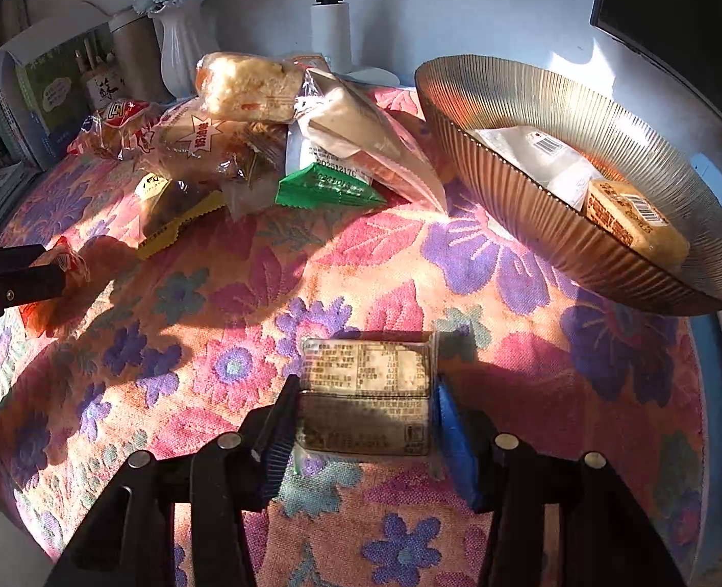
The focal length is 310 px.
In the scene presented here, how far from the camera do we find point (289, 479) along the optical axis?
10.5cm

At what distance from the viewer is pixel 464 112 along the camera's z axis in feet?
0.72

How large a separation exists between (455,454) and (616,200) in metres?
0.18

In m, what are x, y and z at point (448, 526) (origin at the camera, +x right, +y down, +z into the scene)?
(0.034, 0.089, 0.093)

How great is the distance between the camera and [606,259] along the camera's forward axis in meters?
0.09

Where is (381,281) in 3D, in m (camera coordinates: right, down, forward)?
(0.010, -0.006, 0.159)

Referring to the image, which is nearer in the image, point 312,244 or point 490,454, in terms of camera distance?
point 490,454

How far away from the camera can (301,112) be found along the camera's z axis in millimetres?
140

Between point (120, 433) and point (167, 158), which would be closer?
point (120, 433)

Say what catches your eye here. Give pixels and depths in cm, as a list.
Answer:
- ribbed amber-brown bowl [542, 206]: 9.8 cm
- white packet [542, 163]: 18.4 cm
- green wrapper [328, 186]: 15.8 cm
- flat label-printed packet [367, 400]: 10.6 cm

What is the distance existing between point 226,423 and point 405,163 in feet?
0.49

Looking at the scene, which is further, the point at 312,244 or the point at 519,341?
the point at 312,244

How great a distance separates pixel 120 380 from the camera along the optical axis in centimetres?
12.3

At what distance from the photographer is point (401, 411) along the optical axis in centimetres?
10.3

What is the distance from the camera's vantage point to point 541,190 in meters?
0.09

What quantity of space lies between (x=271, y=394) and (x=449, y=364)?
0.258 feet

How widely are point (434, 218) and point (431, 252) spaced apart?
2.9 centimetres

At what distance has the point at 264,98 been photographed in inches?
5.04
